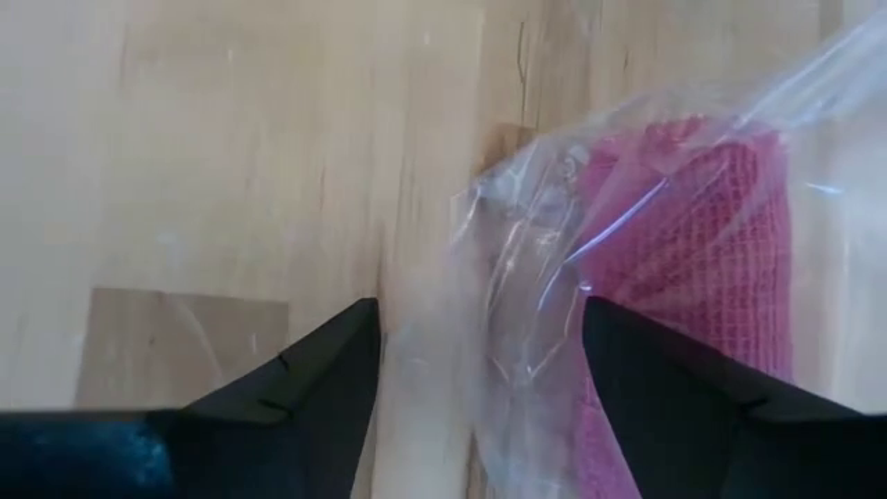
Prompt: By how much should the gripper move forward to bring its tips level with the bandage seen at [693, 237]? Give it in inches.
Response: 0.3 in.

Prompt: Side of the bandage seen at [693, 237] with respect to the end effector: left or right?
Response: I'd say right.

